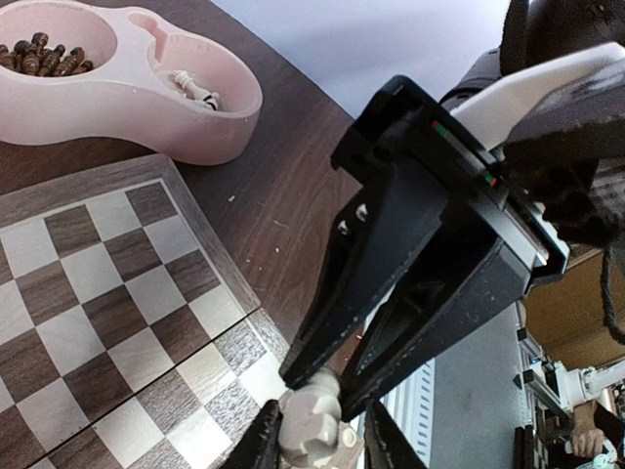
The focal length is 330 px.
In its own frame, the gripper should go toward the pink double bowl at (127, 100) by 0.16 meters left and 0.10 meters up.
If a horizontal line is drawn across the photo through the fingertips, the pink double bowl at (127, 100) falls above it.
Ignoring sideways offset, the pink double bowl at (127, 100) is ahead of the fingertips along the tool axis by 0.18 meters.
